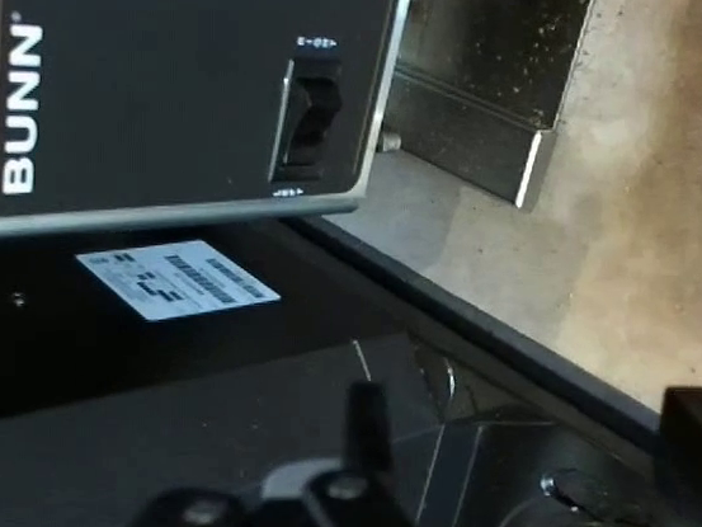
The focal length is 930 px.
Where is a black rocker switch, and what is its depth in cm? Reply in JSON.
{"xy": [312, 106], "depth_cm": 31.1}
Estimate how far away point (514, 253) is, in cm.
45.9
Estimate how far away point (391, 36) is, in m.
0.33
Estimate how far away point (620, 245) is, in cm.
41.5
